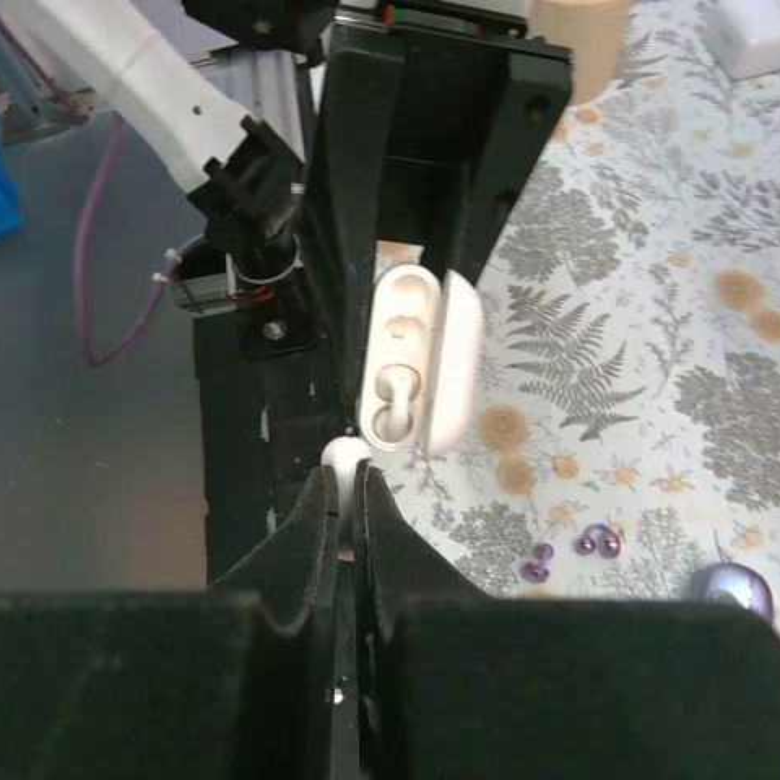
Could you tell me whether the white charging case near 426,329 would fit into a gap 3 inches wide? Reply YES or NO. -> YES
Figure out the length of the white charging case near 426,329. -> About 2.4 inches.
Say how far the purple earbud near 610,540 is from the white charging case near 426,329. -> I'd say 12.0 inches.
Looking at this photo, what's the depth of the white charging case near 426,329? -> About 8.8 inches from the camera.
